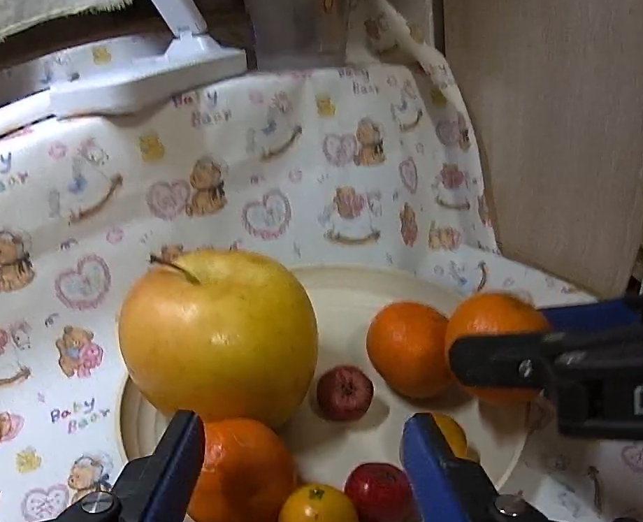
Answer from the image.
[request] depth from camera for pixel (597, 149)
Give it in centimeters. No need to be exact.
[reply] 27 centimetres
[request] What is the distance between pixel (597, 149) and pixel (45, 305), measured point to point in centimeters? No need to be exact.
[reply] 40 centimetres
[request] Pixel (75, 161) and pixel (604, 283): which is further from the camera?
[reply] Pixel (604, 283)
[request] How far is pixel (604, 283) to pixel (148, 126) in centimeters? No need to be exact.
[reply] 36 centimetres
[request] Q: distance between pixel (152, 202) and pixel (75, 161) in centimeters? No need to be exact.
[reply] 6 centimetres
